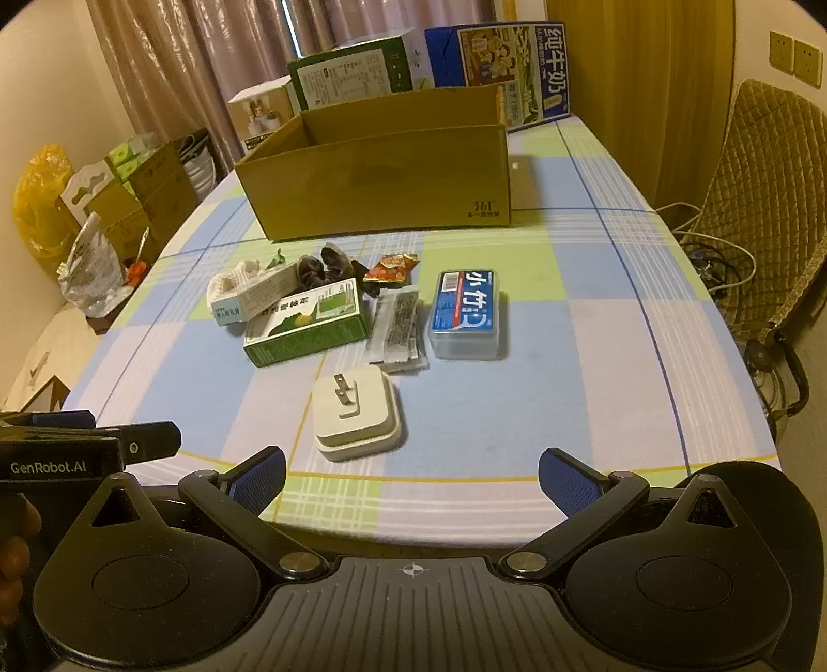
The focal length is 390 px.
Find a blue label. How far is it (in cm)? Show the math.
Pixel: (466, 292)
Endpoints: (435, 300), (494, 300)
Apparent span = 494 - 435 = 59 px
True span ≈ 5.0 cm
Depth = focal length * true span / apparent span = 390 * 5.0 / 59 = 33.1 cm
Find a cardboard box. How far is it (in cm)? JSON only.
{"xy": [414, 159], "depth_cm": 38.6}
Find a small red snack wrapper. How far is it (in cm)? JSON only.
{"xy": [392, 269], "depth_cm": 38.6}
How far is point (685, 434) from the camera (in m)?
0.235
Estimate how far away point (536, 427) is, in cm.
26.9
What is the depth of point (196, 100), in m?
1.307
